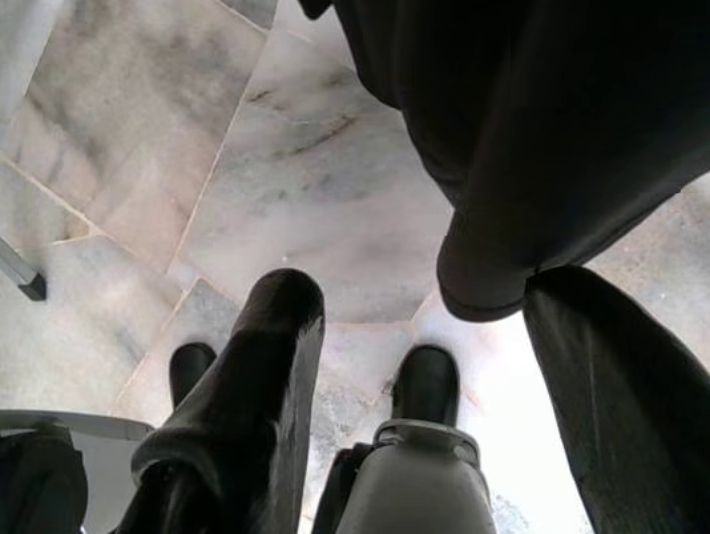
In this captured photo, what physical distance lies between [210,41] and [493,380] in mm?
553

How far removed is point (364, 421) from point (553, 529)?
0.772ft

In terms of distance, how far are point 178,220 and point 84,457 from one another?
0.39 m

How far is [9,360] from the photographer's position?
73.1 centimetres

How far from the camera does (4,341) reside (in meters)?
0.73

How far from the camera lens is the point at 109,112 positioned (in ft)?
2.34

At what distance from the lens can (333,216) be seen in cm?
65.3

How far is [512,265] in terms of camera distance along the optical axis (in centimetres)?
11.3

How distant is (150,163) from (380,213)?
31.7 cm

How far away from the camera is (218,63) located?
0.69 metres

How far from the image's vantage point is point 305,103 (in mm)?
664

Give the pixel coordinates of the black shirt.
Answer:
(553, 83)

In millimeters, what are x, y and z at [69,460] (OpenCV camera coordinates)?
(-185, 125, 344)

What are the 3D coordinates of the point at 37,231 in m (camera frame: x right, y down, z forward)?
(-0.441, -0.050, 0.728)

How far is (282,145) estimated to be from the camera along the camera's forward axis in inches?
26.28

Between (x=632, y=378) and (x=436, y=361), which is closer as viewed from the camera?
(x=632, y=378)

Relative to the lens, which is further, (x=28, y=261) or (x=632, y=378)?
(x=28, y=261)

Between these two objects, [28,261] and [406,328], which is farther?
[28,261]
